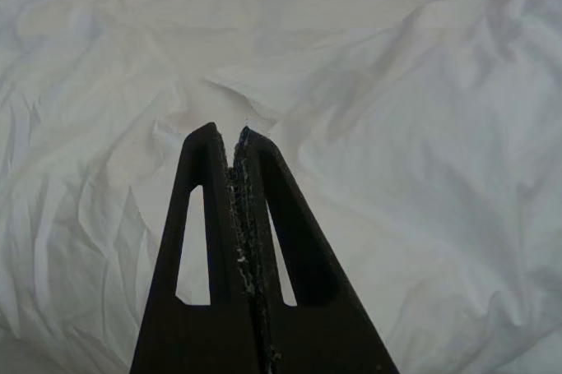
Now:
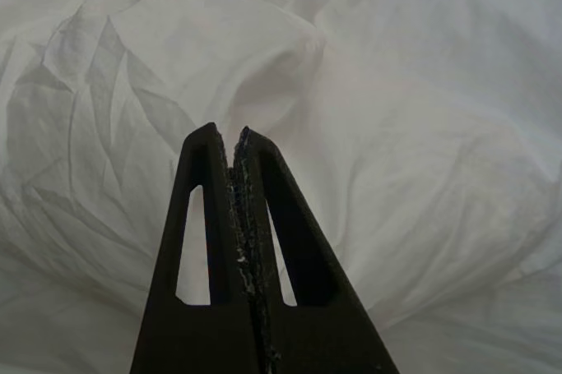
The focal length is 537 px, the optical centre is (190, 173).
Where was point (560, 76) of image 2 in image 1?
[495, 217]
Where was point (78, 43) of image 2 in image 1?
[107, 208]
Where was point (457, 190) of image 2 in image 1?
[407, 320]
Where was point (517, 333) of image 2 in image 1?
out of view
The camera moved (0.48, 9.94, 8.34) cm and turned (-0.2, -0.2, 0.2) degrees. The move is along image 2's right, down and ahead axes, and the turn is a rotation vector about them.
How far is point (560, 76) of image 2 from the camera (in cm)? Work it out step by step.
Match in image 1: (495, 217)
Lens distortion: too large to triangulate
Depth ≈ 35.2 cm
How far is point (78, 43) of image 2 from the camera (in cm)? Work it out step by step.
Match in image 1: (107, 208)
Lens distortion: small
Without the rotation = (107, 208) rotated by (0.2, 0.2, -0.2) degrees = (109, 206)
Shift in y = 206 - 43 = 163 px
Pixels from centre = 206 - 173 = 33 px
Depth = (focal length × move down - pixels from centre × move ahead) / shift = (537 × 9.94 - 33 × 8.34) / 163 = (5337.78 - 275.22) / 163 = 5062.56 / 163 = 31.1 cm
